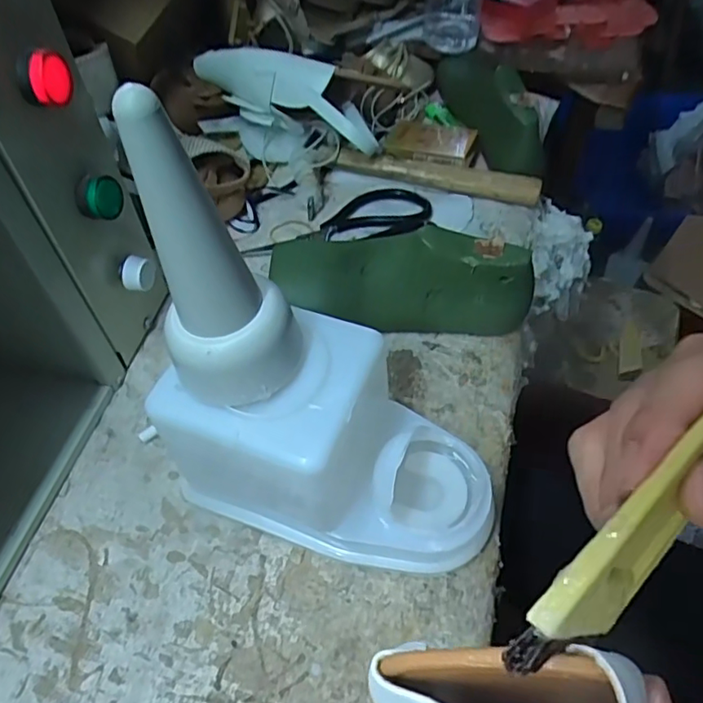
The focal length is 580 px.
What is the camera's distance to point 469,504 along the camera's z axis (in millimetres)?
360

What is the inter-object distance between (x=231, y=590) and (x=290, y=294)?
0.24 m

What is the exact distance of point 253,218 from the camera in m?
0.56

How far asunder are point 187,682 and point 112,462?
161 mm

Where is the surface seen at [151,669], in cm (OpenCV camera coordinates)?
(-11.8, 18.8, 34.3)

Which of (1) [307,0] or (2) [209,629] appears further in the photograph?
(1) [307,0]

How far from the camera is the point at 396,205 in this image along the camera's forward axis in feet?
1.83

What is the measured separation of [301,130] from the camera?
1.981 feet

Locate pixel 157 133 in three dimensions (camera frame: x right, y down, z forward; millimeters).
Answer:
(-75, -85, 225)

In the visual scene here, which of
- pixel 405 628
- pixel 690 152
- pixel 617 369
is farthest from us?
pixel 690 152

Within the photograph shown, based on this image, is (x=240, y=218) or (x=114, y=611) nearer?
(x=114, y=611)

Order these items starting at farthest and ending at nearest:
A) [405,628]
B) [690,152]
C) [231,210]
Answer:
1. [690,152]
2. [231,210]
3. [405,628]

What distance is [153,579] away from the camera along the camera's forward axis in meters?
0.37

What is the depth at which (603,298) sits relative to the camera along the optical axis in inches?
35.69

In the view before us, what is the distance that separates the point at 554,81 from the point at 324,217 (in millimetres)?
349

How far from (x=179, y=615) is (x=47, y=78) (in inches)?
12.61

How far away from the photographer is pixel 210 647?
0.35m

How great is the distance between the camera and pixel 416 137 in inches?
23.88

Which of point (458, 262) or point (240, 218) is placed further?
point (240, 218)

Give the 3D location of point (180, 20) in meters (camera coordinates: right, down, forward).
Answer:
(-0.182, -0.352, 0.618)

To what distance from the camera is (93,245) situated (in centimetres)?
39.7

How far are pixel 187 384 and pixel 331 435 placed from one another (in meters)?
0.08

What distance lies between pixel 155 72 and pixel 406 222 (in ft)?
0.98
